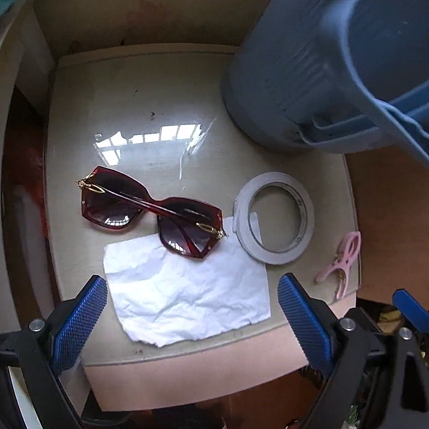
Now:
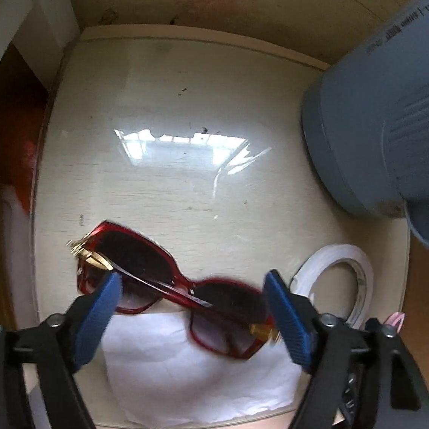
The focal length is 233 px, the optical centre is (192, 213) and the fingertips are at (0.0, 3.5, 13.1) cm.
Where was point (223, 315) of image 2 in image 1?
[179, 217]
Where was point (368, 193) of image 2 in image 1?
[273, 128]
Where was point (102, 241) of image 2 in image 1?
[97, 179]
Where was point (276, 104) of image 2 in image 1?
[204, 89]
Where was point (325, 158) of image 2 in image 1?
[241, 115]
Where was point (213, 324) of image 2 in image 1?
[174, 226]
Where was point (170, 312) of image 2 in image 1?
[149, 234]
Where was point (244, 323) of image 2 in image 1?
[196, 223]
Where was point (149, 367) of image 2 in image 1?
[141, 284]
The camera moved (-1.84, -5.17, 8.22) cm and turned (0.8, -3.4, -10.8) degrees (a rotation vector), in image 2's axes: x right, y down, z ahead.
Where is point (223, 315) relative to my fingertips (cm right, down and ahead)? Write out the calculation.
Same point in image 1: (179, 217)
Lens distortion: small
With the camera's turn undone = (179, 217) rotated by (-0.8, 3.4, 10.8) degrees = (192, 219)
Disparity in y = 219 - 315 = -96 px
Pixels from centre = 219 - 213 = 6 px
Depth = (focal length * move down - pixels from centre * move ahead) / disparity = (233 * (-5.17) - 6 * 8.22) / (-96) = (-1204.61 - 49.32) / (-96) = -1253.93 / (-96) = 13.1 cm
Right of the camera: about 1.9 cm
Down from the camera: about 6.1 cm
Offset = (right, down, depth) - fingertips = (1.9, 6.1, 13.1) - (0.0, 3.5, 13.1) = (1.9, 2.6, 0.0) cm
Between the fingers? no
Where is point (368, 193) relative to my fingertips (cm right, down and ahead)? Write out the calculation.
Same point in image 1: (273, 128)
Lens distortion: too large to triangulate
Depth by eye: about 13.7 cm
Right of the camera: about 13.2 cm
Down from the camera: about -1.6 cm
Offset = (right, down, depth) - fingertips = (13.2, -1.6, 13.7) - (0.0, 3.5, 13.1) = (13.2, -5.1, 0.6) cm
Between the fingers? no
